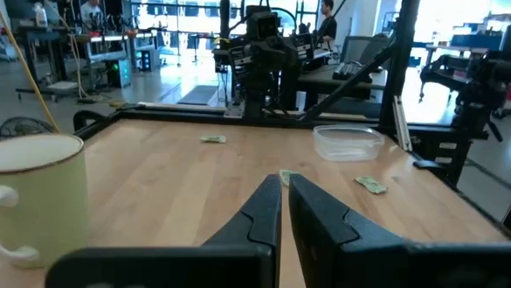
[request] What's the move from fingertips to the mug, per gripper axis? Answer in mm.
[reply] Left 234 millimetres, down 117 millimetres, forward 136 millimetres.
